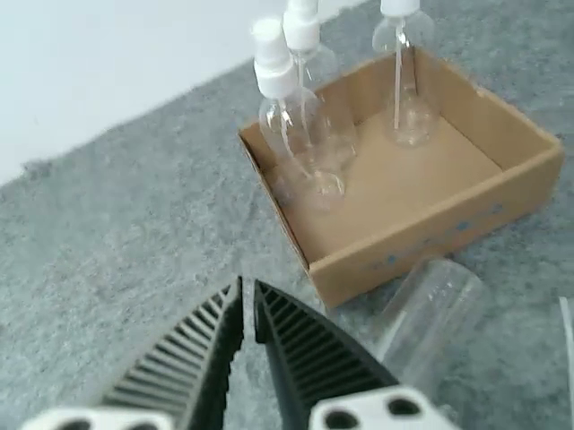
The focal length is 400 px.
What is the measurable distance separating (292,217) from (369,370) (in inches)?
10.14

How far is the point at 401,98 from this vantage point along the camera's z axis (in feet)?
1.11

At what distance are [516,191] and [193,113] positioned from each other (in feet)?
1.11

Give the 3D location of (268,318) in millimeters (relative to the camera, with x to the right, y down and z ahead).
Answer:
(-4, 27, 110)

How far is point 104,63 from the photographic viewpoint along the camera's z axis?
0.46 m

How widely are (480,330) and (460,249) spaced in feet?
0.18

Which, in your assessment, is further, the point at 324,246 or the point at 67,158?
the point at 67,158

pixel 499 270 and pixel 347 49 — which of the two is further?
pixel 347 49

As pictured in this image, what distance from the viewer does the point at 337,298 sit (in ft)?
0.89

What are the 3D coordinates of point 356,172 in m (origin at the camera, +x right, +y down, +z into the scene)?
(0.062, -0.039, 0.349)

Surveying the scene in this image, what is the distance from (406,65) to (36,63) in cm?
38.2

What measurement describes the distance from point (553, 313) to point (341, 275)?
0.399ft

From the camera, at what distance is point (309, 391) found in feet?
0.27

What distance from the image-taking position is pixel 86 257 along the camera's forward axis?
36.7 cm

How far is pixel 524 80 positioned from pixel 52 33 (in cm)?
46.0

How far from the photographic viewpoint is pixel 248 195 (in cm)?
35.2

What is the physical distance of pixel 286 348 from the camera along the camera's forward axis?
0.318 ft

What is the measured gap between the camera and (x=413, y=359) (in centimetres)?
23.1

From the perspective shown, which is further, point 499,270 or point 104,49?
point 104,49

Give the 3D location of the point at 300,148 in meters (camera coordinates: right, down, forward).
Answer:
(0.012, -0.055, 0.318)

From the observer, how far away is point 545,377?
21.5 cm
